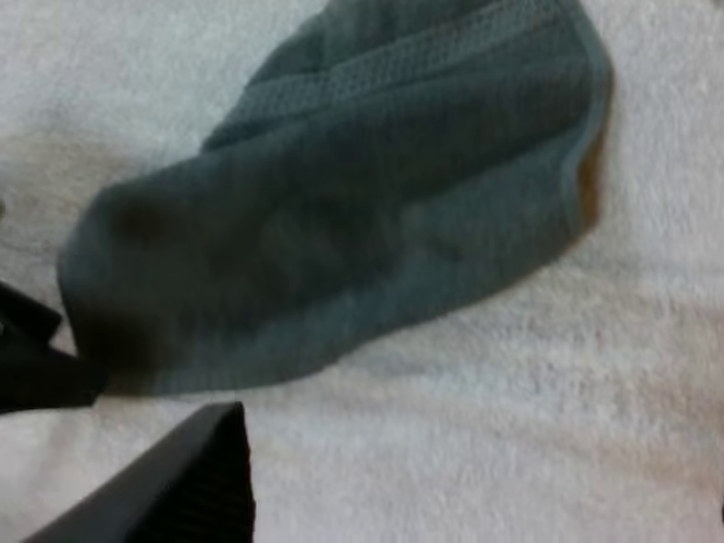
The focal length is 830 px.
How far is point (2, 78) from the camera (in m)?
0.52
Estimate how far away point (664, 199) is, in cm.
39.4
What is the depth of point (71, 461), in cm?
48.2
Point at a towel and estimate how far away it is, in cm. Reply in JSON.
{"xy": [378, 202], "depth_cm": 43.1}
